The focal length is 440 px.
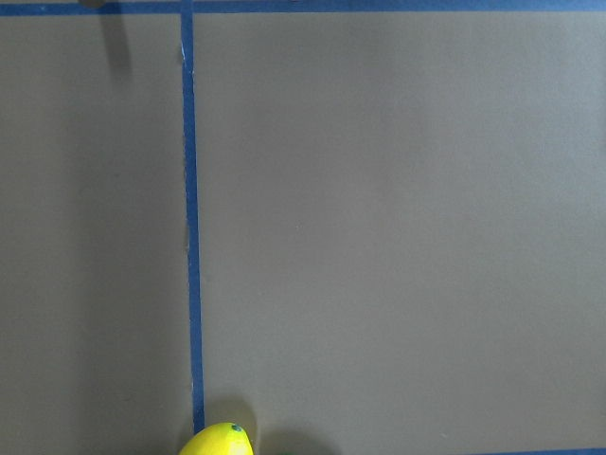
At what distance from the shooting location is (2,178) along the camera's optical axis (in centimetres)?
36.6

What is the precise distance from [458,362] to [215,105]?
30.7 cm

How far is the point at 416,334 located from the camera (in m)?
0.384

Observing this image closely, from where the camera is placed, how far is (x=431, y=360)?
1.266 ft

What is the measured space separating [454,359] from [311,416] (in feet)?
0.445

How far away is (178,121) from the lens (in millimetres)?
368

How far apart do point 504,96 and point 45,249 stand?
412 mm

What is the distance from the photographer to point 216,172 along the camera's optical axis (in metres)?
0.371

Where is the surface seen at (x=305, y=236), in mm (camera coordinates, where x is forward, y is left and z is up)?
(377, -1, -9)

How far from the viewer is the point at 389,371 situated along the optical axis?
0.385 metres

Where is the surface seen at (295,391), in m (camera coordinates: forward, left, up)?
(0.383, 0.007, -0.145)

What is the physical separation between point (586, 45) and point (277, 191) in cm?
29.5

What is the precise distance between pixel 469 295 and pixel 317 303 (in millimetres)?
133

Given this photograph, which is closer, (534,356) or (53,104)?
(53,104)

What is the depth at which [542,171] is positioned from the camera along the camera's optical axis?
1.248 ft

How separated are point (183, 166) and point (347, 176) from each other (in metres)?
0.139

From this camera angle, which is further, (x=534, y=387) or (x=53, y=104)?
(x=534, y=387)

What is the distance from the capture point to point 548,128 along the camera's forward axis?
37.9 cm

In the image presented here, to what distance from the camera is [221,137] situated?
370 millimetres

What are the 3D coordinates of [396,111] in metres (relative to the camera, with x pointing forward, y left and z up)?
(0.374, -0.079, 0.098)
